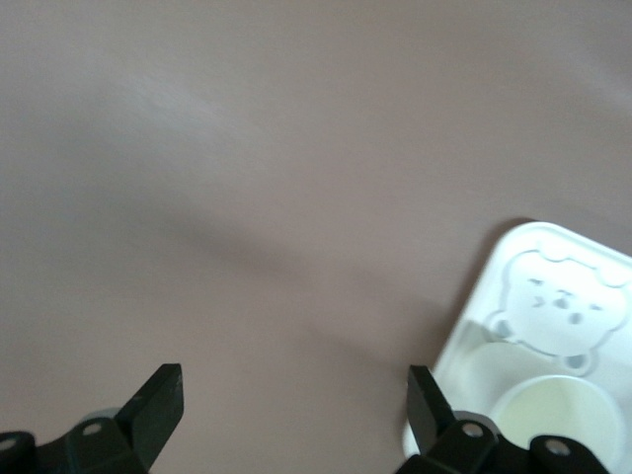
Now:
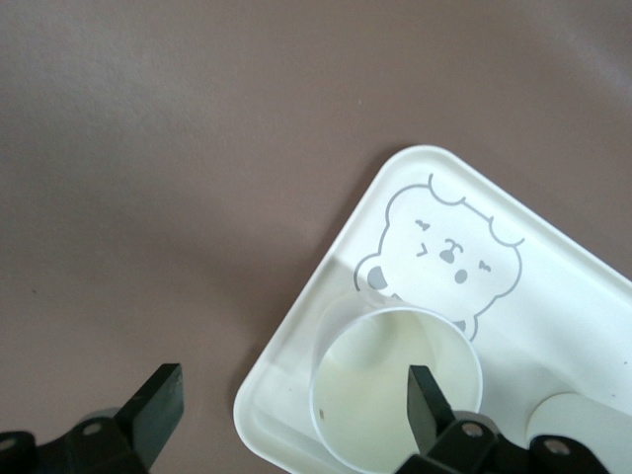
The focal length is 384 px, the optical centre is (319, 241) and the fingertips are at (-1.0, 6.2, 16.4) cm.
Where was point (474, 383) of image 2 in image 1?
[613, 430]
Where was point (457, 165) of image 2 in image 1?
[561, 233]
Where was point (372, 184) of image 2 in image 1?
[491, 257]
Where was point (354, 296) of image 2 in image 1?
[489, 348]
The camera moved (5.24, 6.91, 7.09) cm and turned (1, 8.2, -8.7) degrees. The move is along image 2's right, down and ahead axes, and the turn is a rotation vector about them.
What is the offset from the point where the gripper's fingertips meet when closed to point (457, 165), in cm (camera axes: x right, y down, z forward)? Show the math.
In image 1: (561, 233)
Lens distortion: small
Corrected for the turn = (561, 233) rotated by (-1, -8.2, 8.7) degrees = (489, 270)
Disparity in y = 270 − 165 = 105 px
Pixels from centre = 270 − 241 = 29 px
Depth = (focal length × move down − pixels from centre × move ahead) / disparity = (384 × 6.91 − 29 × 7.09) / 105 = (2653.44 − 205.61) / 105 = 2447.83 / 105 = 23.3 cm
Right of the camera = (x − centre x) × depth / focal length = (457 − 319) × 23.3 / 384 = 8.4 cm
Down from the camera = (y − centre y) × depth / focal length = (165 − 241) × 23.3 / 384 = -4.6 cm
From the fingertips = (right, down, depth) − fingertips = (8.4, -4.6, 23.3) − (-1.0, 6.2, 16.4) = (9.4, -10.8, 6.9) cm
If I closed now, would that point be between the fingertips? no
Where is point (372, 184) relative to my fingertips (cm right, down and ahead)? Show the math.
In image 1: (491, 257)
Lens distortion: small
Corrected for the turn = (491, 257) rotated by (-1, -8.2, 8.7) degrees = (424, 283)
Disparity in y = 283 − 184 = 99 px
Pixels from centre = 283 − 241 = 42 px
Depth = (focal length × move down − pixels from centre × move ahead) / disparity = (384 × 6.91 − 42 × 7.09) / 99 = (2653.44 − 297.78) / 99 = 2355.66 / 99 = 23.8 cm
Right of the camera = (x − centre x) × depth / focal length = (372 − 319) × 23.8 / 384 = 3.3 cm
Down from the camera = (y − centre y) × depth / focal length = (184 − 241) × 23.8 / 384 = -3.5 cm
From the fingertips = (right, down, depth) − fingertips = (3.3, -3.5, 23.8) − (-1.0, 6.2, 16.4) = (4.3, -9.7, 7.4) cm
If I closed now, would that point be between the fingertips? no
